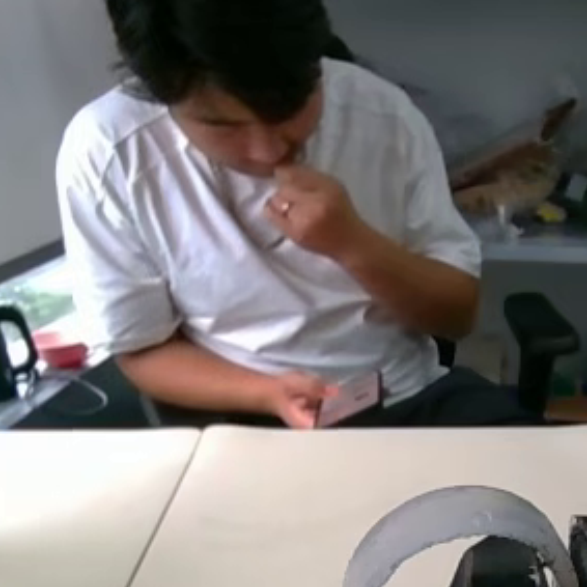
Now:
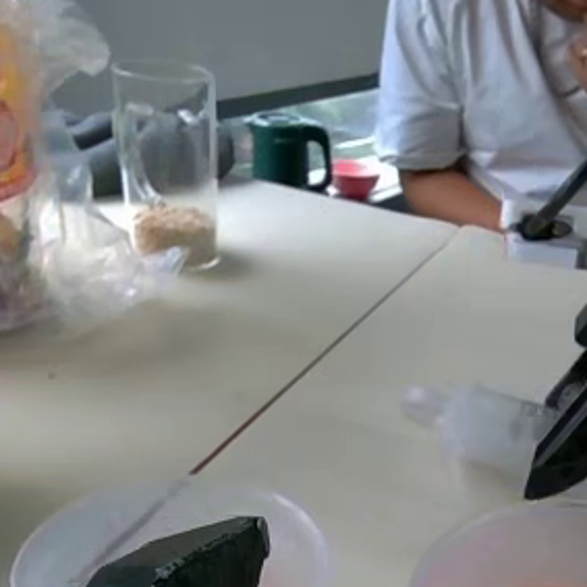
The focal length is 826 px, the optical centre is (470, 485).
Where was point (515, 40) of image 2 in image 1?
[205, 206]
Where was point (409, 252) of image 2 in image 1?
[154, 480]
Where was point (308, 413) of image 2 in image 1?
out of view
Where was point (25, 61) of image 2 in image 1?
out of view
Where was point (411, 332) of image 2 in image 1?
out of view
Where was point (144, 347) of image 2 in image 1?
out of view
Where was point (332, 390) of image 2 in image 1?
out of view
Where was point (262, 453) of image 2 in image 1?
out of view
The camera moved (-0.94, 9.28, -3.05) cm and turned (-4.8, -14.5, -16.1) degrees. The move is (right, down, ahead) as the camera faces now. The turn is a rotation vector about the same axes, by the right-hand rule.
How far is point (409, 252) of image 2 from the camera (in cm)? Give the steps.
In image 1: (154, 480)
Lens distortion: small
Without the rotation = (154, 480) rotated by (4.8, 14.5, 16.1) degrees = (395, 359)
Disparity in y = 359 - 252 = 107 px
Pixels from centre = 359 - 485 = -126 px
Depth = (focal length * move down - pixels from centre * move ahead) / disparity = (826 * 9.28 - (-126) * (-3.05)) / 107 = (7665.28 - 384.3) / 107 = 7280.98 / 107 = 68.0 cm
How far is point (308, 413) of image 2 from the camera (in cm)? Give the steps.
In image 1: out of view, so can't triangulate
Estimated depth: about 44.1 cm
